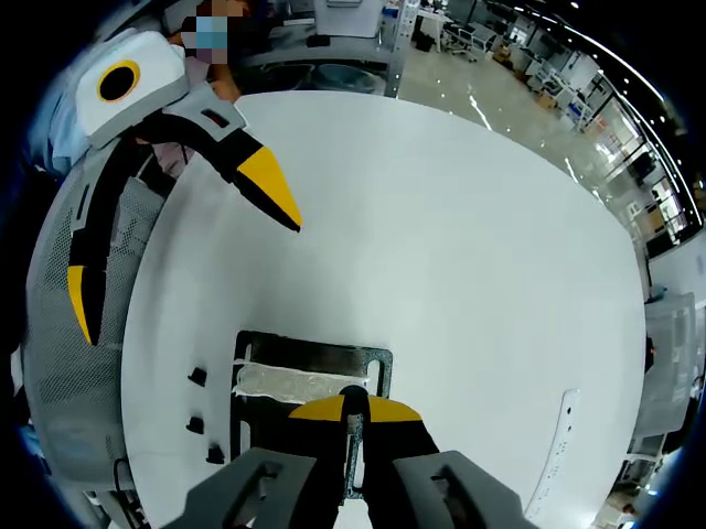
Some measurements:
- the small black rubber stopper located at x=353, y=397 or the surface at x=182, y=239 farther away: The surface at x=182, y=239.
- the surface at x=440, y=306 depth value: 21 cm.
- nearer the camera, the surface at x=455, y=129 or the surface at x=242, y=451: The surface at x=242, y=451.
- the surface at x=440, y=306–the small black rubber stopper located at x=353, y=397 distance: 13 cm.
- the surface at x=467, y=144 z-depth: 29 cm.
